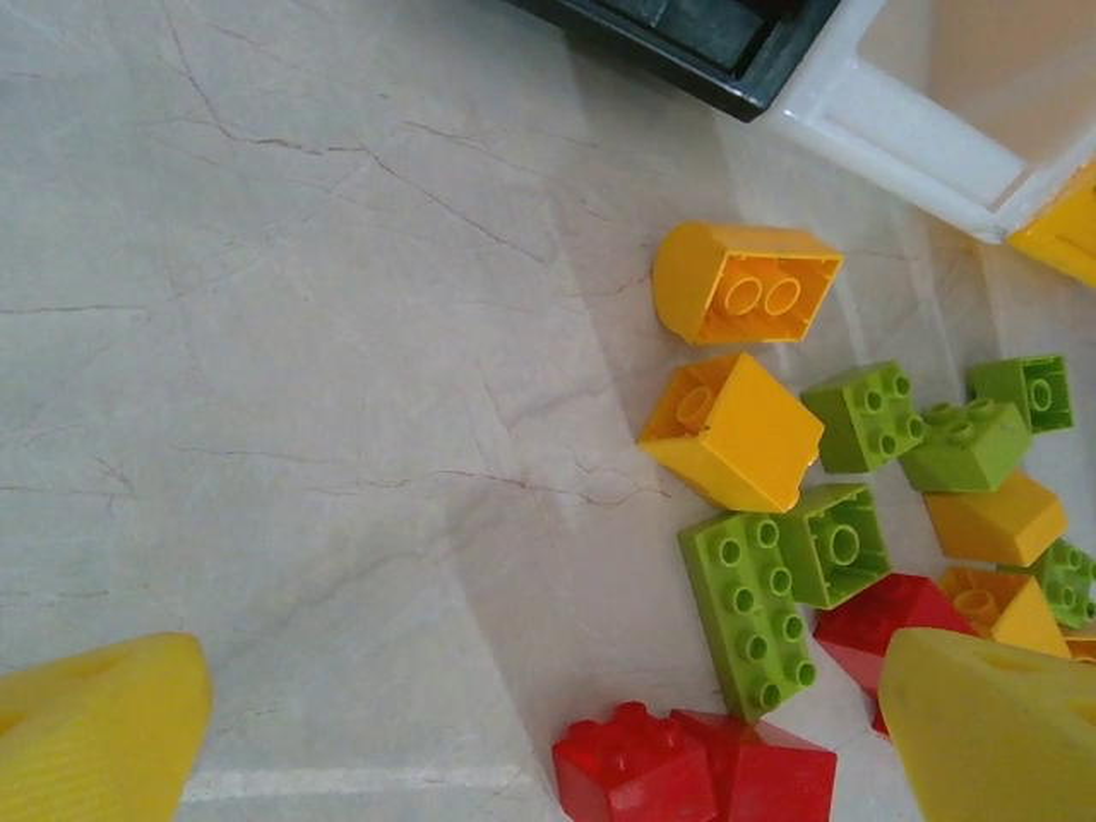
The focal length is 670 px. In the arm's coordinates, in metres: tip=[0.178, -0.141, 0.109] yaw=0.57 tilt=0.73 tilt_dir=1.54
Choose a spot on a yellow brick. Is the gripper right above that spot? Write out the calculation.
Yellow brick: at (1006, 526)
Where the gripper would land: (377, 590)
Error right in the picture ≈ 0.220 m
Error up in the picture ≈ 0.012 m
Picture right, in the arm's axes = (cos(yaw), sin(yaw)) = (cos(0.57), sin(0.57)) = (0.842, 0.540)
Picture up, in the arm's axes = (-sin(yaw), cos(yaw)) = (-0.540, 0.842)
Move = error right × picture right + error up × picture up = 0.220 × (0.842, 0.540) + 0.012 × (-0.540, 0.842) = (0.179, 0.129) m
New position = tip + move = (0.178, -0.141) + (0.179, 0.129) = (0.357, -0.012) m
Distance to move = √(0.179² + 0.129²) = 0.221 m
Lined up (within 0.02 m)? 0.221 ≥ 0.02, so no
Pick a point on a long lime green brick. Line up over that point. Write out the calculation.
Long lime green brick: at (756, 629)
Where the gripper would land: (377, 590)
Error right in the picture ≈ 0.117 m
Error up in the picture ≈ -0.018 m
Picture right, in the arm's axes = (cos(yaw), sin(yaw)) = (cos(0.57), sin(0.57)) = (0.842, 0.540)
Picture up, in the arm's axes = (-sin(yaw), cos(yaw)) = (-0.540, 0.842)
Move = error right × picture right + error up × picture up = 0.117 × (0.842, 0.540) + (-0.018) × (-0.540, 0.842) = (0.108, 0.048) m
New position = tip + move = (0.178, -0.141) + (0.108, 0.048) = (0.286, -0.093) m
Distance to move = √(0.108² + 0.048²) = 0.118 m
Lined up to begin with (within 0.02 m)? 0.118 ≥ 0.02, so no
